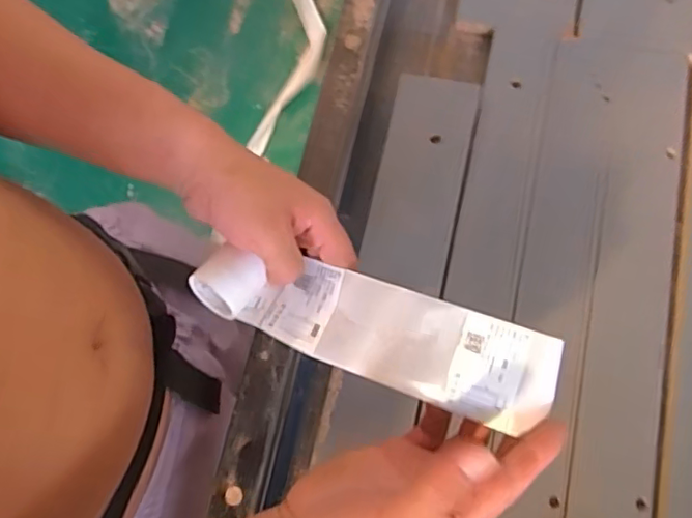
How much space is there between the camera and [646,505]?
1.626 feet

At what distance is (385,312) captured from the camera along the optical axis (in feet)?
1.253

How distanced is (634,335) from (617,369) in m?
0.033

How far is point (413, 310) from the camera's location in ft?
1.235

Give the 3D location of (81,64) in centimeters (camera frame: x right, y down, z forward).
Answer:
(-16.5, -12.1, 38.0)

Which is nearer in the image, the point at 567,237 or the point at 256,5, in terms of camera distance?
the point at 567,237

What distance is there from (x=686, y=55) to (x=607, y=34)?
0.253 feet

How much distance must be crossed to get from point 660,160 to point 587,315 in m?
0.162

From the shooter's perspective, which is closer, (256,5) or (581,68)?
(581,68)

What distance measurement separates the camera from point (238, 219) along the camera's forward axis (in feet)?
1.226

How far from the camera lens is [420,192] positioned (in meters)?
0.610

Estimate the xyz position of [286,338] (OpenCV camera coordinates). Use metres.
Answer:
(-0.039, 0.052, 0.397)

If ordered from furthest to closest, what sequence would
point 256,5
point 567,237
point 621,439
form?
point 256,5 → point 567,237 → point 621,439

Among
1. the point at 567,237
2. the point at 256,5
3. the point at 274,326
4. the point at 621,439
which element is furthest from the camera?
the point at 256,5

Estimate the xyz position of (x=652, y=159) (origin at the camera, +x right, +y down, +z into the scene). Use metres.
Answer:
(0.286, -0.093, 0.568)

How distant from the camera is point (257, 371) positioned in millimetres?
525

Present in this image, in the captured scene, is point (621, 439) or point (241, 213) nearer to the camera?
point (241, 213)

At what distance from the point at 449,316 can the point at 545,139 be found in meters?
0.298

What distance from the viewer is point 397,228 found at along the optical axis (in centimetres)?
61.2

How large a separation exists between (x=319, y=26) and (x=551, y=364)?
1.481 m

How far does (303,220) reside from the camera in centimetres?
38.7

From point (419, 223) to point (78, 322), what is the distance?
347mm

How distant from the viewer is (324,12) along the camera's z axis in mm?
1715
